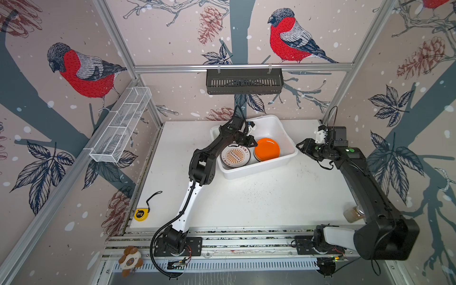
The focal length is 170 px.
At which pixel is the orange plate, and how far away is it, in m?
(266, 148), 1.026 m
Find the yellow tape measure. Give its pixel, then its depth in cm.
(140, 214), 82.1 cm
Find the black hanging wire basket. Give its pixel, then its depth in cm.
(223, 82), 95.5 cm
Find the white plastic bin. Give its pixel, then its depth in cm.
(272, 126), 111.9 cm
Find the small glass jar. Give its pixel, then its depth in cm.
(355, 213), 75.8 cm
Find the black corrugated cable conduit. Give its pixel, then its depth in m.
(173, 220), 0.660 m
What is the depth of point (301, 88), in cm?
107.8
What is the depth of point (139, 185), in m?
0.990
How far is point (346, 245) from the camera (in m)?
0.532
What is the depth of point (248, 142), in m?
0.941
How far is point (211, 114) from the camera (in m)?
1.228
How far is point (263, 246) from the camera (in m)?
0.762
